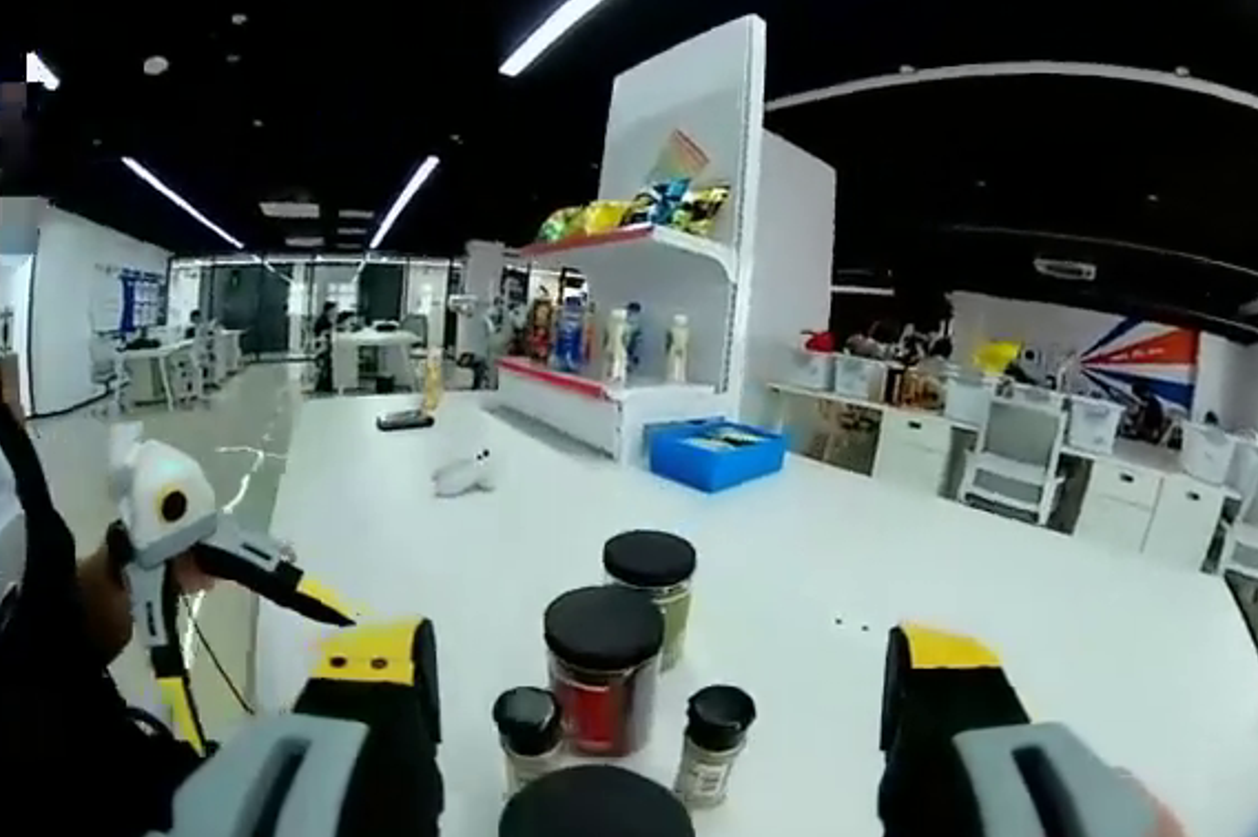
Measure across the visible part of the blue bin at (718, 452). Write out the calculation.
True size ≈ 32.1 cm
Edge pixels: (645, 455), (785, 455)
Size in the image = 785 − 645 = 140 px
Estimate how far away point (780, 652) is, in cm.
43.3
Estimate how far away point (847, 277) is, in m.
6.57
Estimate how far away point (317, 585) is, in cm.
24.1
